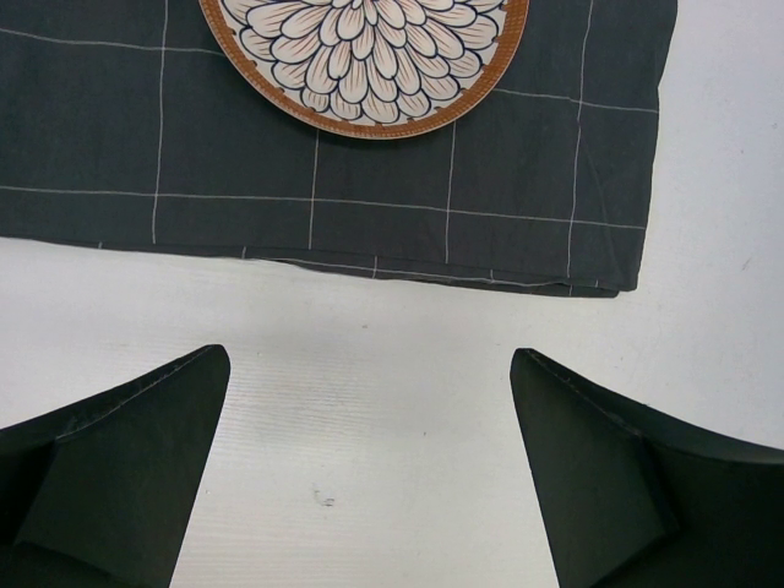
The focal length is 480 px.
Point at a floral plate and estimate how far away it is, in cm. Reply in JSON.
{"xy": [360, 67], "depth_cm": 31.2}
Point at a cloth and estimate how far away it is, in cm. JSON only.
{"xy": [140, 146], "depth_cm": 29.2}
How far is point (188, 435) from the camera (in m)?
0.120
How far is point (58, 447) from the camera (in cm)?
7.3
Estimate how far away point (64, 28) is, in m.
0.280
